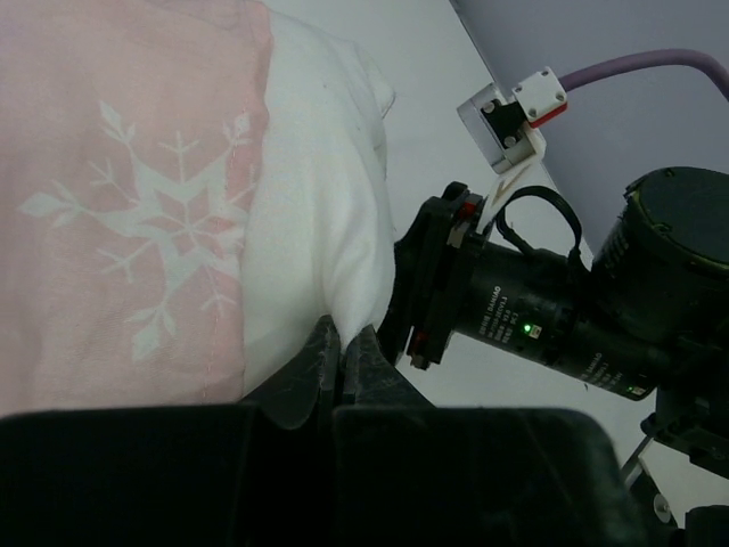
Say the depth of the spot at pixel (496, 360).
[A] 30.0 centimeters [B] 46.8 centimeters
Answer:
B
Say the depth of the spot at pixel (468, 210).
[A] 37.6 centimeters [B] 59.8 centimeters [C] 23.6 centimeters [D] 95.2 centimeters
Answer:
C
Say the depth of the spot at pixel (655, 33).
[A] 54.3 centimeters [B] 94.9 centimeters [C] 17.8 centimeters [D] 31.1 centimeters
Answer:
A
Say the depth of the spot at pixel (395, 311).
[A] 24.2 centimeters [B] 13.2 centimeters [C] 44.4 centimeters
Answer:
A
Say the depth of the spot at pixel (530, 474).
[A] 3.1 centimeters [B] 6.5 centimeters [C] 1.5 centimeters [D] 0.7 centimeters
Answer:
A
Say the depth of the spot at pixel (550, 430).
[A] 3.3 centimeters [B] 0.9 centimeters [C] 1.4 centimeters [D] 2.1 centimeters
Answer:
A
